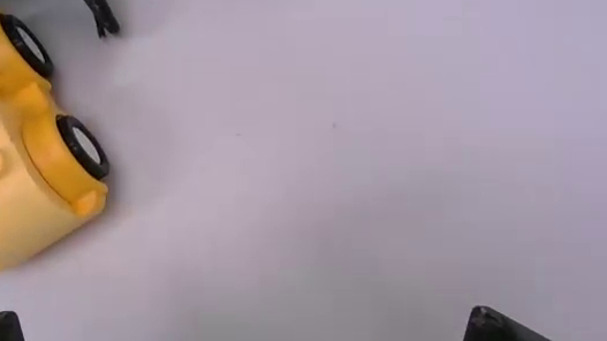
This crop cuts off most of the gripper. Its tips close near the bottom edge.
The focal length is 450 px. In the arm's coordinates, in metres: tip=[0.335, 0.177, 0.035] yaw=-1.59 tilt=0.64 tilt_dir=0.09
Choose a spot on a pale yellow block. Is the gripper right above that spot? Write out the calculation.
Pale yellow block: at (1, 211)
Spot straight below the gripper: (263, 301)
Gap right in the picture: about -0.081 m
Gap up in the picture: about 0.030 m
Picture right, in the arm's axes = (cos(yaw), sin(yaw)) = (cos(-1.59), sin(-1.59)) = (-0.019, -1.000)
Picture up, in the arm's axes = (-sin(yaw), cos(yaw)) = (1.000, -0.019)
Move = gap right * picture right + gap up * picture up = -0.081 * (-0.019, -1.000) + 0.030 * (1.000, -0.019) = (0.032, 0.080) m
Goal = tip + move = (0.335, 0.177) + (0.032, 0.080) = (0.367, 0.257) m
Distance to move = sqrt(0.032^2 + 0.080^2) = 0.086 m
Lined up (within 0.02 m)? 0.086 >= 0.02, so no
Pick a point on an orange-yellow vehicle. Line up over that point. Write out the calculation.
Orange-yellow vehicle: at (12, 173)
Spot straight below the gripper: (263, 301)
Gap right in the picture: about -0.076 m
Gap up in the picture: about 0.043 m
Picture right, in the arm's axes = (cos(yaw), sin(yaw)) = (cos(-1.59), sin(-1.59)) = (-0.019, -1.000)
Picture up, in the arm's axes = (-sin(yaw), cos(yaw)) = (1.000, -0.019)
Move = gap right * picture right + gap up * picture up = -0.076 * (-0.019, -1.000) + 0.043 * (1.000, -0.019) = (0.044, 0.075) m
Goal = tip + move = (0.335, 0.177) + (0.044, 0.075) = (0.379, 0.252) m
Distance to move = sqrt(0.044^2 + 0.075^2) = 0.087 m
Lined up before moving (within 0.02 m)? 0.087 >= 0.02, so no
